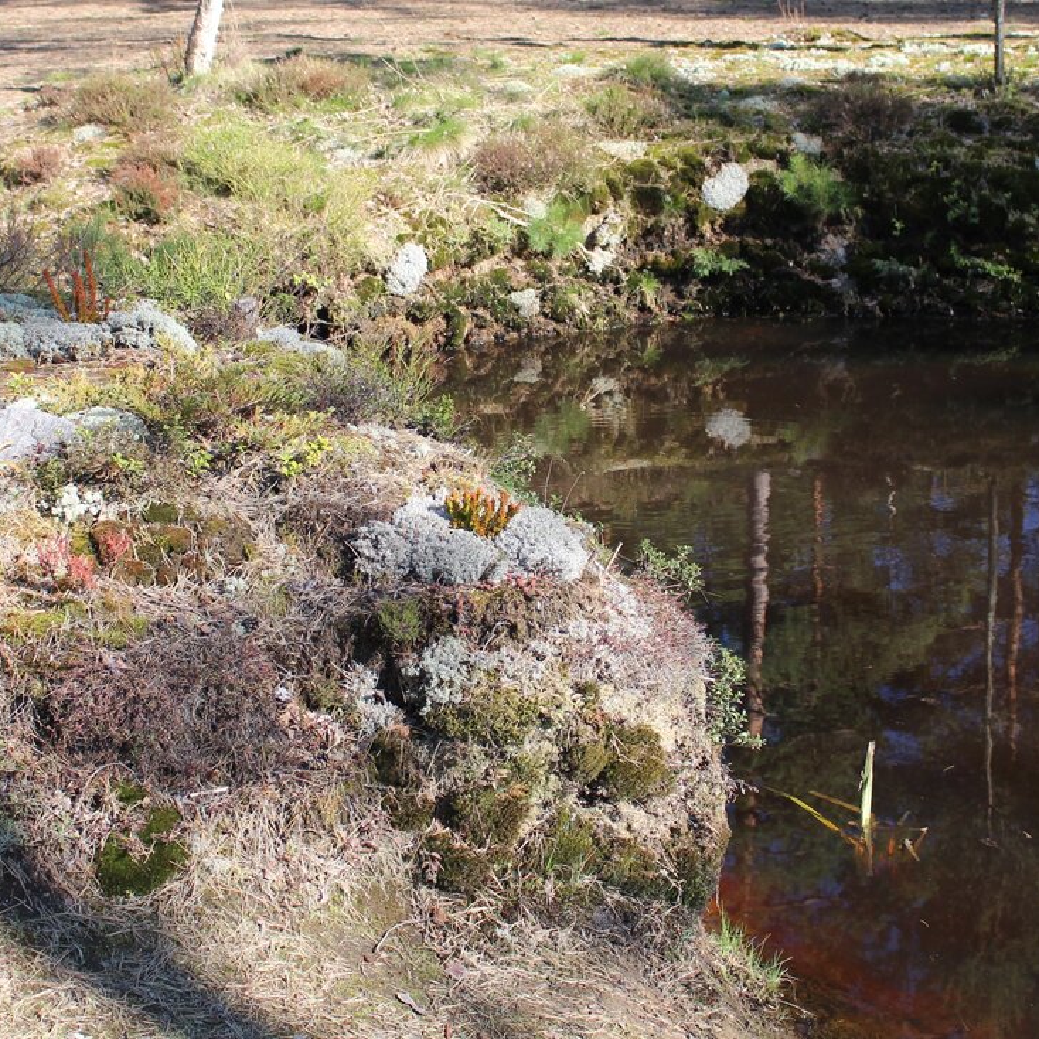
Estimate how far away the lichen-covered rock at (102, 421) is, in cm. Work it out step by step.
Edge pixels: (66, 416), (147, 431)
True size ~ 38.3 cm
Size in the image = sqrt((147 - 66)**2 + (431 - 416)**2) = 82 px
Focal length ~ 1390 px
Distance = focal length * true size / size in the image = 1390 * 38.3 / 82 = 649.2 cm
